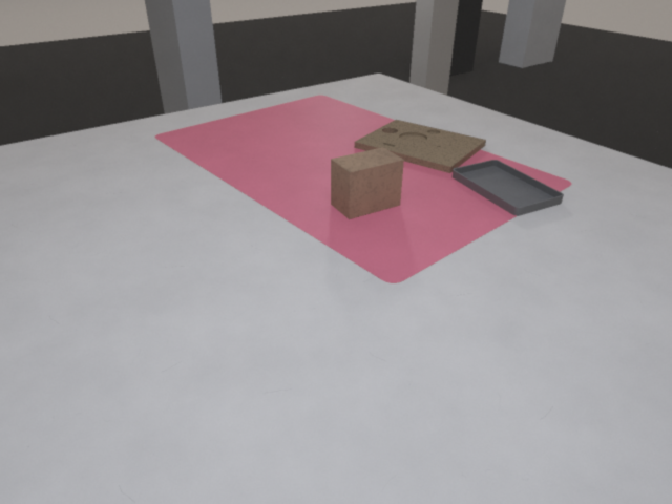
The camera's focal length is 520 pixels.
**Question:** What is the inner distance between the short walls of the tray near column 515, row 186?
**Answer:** 11 centimeters.

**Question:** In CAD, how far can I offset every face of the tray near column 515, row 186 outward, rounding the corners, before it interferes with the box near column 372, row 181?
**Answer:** 9 centimeters.

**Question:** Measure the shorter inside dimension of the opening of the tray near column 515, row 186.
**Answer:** 6 centimeters.

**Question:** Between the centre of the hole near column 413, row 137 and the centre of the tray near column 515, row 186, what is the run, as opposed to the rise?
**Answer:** 16 centimeters.

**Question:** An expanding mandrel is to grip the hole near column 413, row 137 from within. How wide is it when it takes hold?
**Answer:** 4 centimeters.

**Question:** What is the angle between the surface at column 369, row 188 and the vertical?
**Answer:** 0°.

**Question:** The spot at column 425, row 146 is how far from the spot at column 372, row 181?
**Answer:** 19 centimeters.

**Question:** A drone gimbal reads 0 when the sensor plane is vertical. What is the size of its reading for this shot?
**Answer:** 33°.

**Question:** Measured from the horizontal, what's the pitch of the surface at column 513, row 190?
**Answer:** 0°.

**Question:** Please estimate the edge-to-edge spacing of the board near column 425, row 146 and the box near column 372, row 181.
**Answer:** 9 centimeters.

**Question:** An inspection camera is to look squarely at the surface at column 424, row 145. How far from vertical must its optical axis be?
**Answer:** 5°.

